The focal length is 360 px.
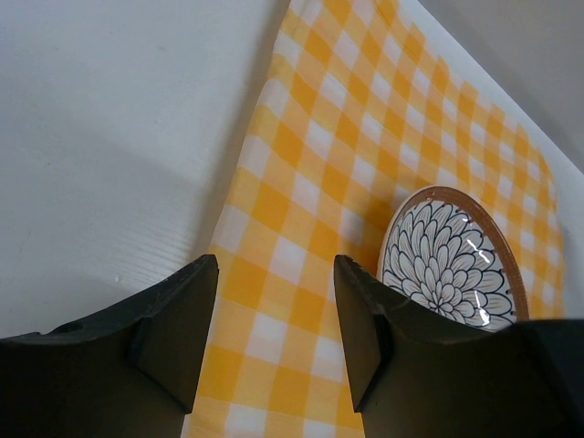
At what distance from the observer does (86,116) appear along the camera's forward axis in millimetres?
197

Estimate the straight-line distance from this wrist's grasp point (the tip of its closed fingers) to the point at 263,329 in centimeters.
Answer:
8.0

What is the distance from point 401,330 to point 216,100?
218mm

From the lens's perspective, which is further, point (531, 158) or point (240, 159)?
point (531, 158)

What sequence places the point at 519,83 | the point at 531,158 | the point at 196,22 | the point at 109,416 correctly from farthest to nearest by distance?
the point at 519,83 > the point at 531,158 > the point at 196,22 > the point at 109,416

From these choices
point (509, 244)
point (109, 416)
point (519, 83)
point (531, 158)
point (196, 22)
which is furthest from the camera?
point (519, 83)

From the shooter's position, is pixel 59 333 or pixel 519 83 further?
pixel 519 83

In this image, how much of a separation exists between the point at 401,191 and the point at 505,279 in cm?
14.3

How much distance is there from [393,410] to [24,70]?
23.0 cm

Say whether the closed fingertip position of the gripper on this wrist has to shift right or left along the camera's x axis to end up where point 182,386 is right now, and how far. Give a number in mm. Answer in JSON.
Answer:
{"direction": "left", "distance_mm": 27}

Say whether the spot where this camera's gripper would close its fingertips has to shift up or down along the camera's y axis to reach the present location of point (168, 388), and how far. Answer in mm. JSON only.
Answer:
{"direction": "down", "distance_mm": 26}

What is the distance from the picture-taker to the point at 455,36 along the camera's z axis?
488mm

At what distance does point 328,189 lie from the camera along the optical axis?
0.269 metres

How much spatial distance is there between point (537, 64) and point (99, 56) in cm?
57.5

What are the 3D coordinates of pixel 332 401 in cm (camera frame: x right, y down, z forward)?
(2.5, 11.7, 23.3)

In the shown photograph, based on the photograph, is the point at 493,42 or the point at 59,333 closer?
the point at 59,333

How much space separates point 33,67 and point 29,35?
1.9 cm

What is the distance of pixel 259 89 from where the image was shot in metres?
0.270

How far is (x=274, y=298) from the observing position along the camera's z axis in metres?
0.222

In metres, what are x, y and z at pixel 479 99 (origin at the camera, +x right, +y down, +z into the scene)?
(0.226, -0.152, 0.432)

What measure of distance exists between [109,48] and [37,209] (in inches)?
4.22

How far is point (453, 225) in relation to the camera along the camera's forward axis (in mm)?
339

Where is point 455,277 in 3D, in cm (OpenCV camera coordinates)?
(15.3, 5.1, 33.8)

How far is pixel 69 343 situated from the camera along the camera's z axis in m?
0.057

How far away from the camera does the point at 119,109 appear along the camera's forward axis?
0.683 ft

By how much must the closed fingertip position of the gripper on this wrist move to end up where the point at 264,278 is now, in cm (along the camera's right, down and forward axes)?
(-1.3, 1.7, 6.9)

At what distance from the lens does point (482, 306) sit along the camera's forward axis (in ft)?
1.135
